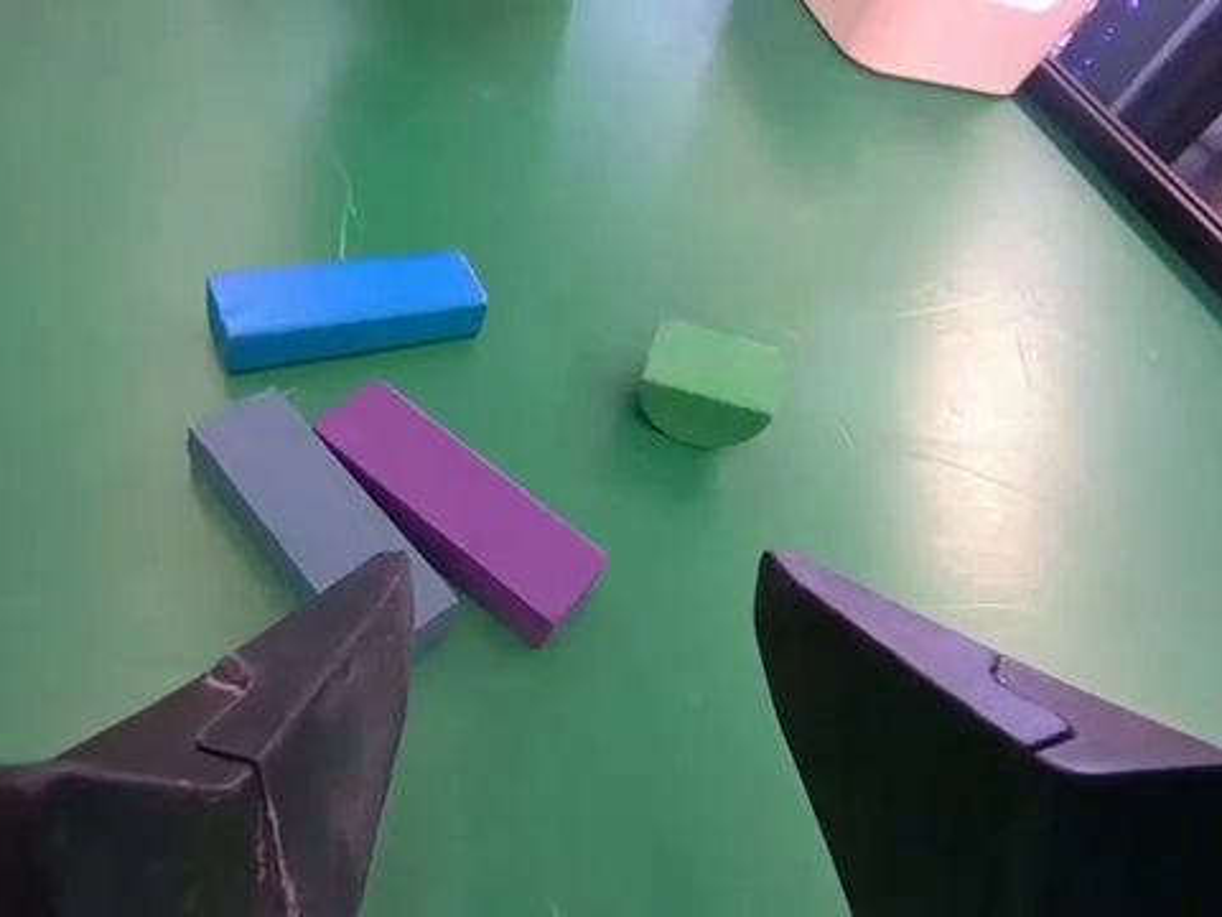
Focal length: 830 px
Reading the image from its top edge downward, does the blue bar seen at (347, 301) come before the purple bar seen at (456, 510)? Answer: yes
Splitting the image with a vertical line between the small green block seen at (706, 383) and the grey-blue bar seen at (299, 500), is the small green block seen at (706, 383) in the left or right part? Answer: right
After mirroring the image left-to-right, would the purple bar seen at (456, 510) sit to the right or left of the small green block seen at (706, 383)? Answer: right
